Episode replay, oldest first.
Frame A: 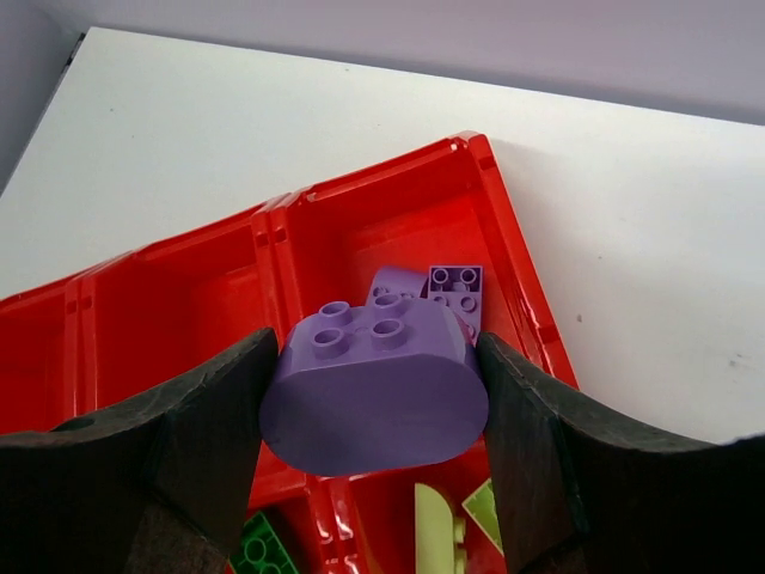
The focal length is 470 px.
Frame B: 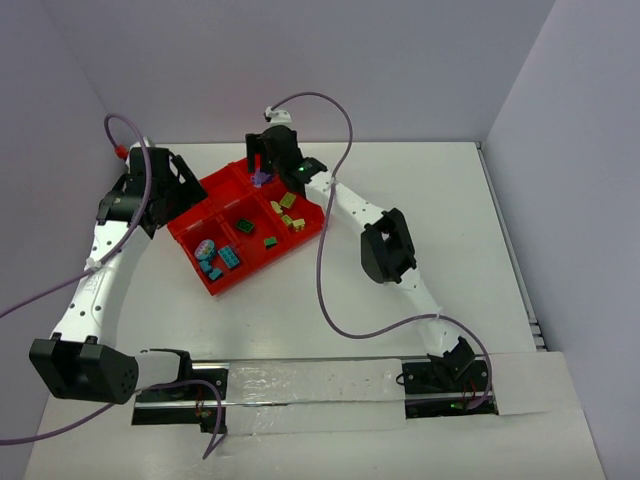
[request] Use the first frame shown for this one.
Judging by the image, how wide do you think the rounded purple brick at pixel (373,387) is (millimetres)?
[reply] 55 millimeters.
